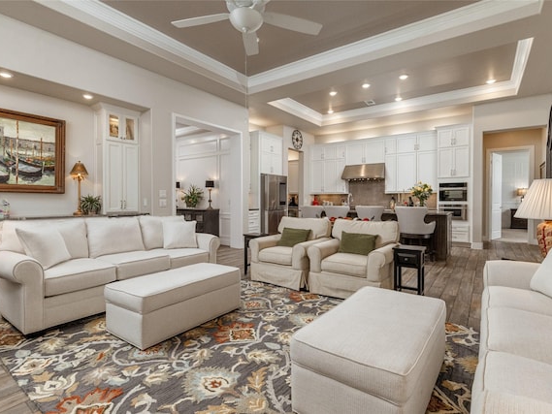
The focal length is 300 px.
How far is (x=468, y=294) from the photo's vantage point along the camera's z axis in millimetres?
3457

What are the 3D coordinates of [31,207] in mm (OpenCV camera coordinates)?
(-3352, 12, 4214)

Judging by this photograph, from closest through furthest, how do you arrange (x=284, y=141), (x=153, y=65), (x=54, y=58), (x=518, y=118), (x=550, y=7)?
1. (x=550, y=7)
2. (x=54, y=58)
3. (x=153, y=65)
4. (x=518, y=118)
5. (x=284, y=141)

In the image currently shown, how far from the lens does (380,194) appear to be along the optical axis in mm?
8345

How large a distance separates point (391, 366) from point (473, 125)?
6.97 metres

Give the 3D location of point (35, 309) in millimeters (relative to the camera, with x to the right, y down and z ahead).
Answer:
(-1917, 819, 2449)

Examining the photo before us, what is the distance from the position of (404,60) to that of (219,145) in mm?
4524

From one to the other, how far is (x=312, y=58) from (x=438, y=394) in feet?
15.4

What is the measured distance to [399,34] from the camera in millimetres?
4050

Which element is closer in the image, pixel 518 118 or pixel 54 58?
pixel 54 58

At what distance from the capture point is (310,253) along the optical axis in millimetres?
3525

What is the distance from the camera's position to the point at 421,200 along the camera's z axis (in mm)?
6039

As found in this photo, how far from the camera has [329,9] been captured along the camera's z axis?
364 cm

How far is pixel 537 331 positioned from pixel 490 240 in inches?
288

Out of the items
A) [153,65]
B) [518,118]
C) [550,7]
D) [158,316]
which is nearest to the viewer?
[158,316]

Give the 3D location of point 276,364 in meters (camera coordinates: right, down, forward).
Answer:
(0.01, 1.06, 2.05)

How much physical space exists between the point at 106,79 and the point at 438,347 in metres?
4.92

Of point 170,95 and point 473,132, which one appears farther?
point 473,132

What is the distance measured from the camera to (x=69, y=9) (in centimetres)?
335

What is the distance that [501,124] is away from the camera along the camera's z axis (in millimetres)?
6219

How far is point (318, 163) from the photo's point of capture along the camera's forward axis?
29.9 ft

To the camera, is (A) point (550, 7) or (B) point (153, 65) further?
(B) point (153, 65)

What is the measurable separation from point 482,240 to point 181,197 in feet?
25.1
